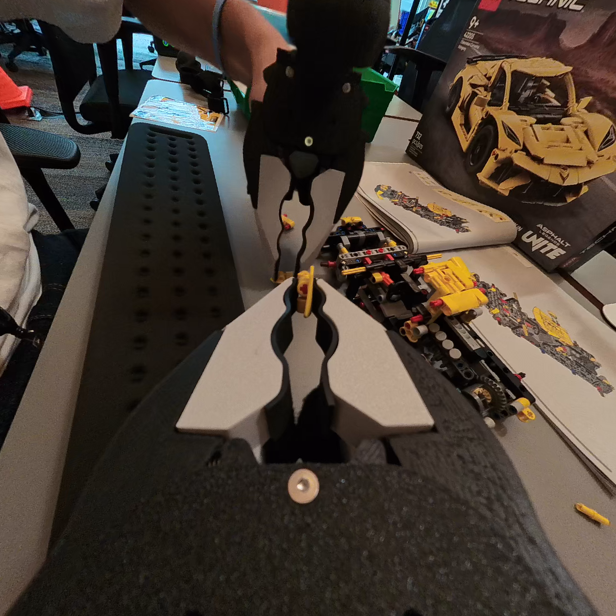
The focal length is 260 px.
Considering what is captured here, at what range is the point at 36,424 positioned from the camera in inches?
5.84

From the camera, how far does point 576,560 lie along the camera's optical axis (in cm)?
15.8

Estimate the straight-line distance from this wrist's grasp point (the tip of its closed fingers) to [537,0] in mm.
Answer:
526

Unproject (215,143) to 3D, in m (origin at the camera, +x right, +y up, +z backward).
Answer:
(-0.151, 0.269, -0.422)

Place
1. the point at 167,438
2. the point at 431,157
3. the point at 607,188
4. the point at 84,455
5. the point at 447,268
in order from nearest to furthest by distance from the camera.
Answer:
1. the point at 167,438
2. the point at 84,455
3. the point at 447,268
4. the point at 607,188
5. the point at 431,157

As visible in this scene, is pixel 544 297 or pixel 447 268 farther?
pixel 544 297

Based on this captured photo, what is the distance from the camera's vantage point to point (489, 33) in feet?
1.288

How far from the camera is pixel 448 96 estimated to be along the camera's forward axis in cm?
46.4

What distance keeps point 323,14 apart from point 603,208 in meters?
0.400

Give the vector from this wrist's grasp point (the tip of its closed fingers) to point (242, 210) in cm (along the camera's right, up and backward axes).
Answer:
(-8.1, 10.6, -16.9)

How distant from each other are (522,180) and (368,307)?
0.343 m

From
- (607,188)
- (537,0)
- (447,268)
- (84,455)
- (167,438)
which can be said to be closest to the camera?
(167,438)

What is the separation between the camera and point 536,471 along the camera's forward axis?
18.8 cm

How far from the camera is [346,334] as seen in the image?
94 millimetres

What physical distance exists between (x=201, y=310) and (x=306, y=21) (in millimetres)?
168

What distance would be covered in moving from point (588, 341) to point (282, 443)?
0.352 meters

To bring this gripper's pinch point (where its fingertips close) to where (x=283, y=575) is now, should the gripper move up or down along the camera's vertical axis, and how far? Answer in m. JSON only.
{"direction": "down", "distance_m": 0.056}

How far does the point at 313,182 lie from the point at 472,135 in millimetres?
401

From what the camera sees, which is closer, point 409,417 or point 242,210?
point 409,417

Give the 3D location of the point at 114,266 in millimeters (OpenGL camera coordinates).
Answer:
(-148, 32, -198)

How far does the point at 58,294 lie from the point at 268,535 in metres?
0.306

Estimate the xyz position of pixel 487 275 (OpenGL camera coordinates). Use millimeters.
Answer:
(226, 41, -325)

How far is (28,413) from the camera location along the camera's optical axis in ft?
0.496

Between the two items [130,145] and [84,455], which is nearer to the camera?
[84,455]

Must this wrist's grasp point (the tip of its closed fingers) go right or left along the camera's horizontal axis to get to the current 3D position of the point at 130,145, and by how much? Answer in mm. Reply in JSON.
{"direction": "left", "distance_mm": 214}

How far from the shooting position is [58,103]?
6.185 feet

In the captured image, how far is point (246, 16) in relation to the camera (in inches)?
8.62
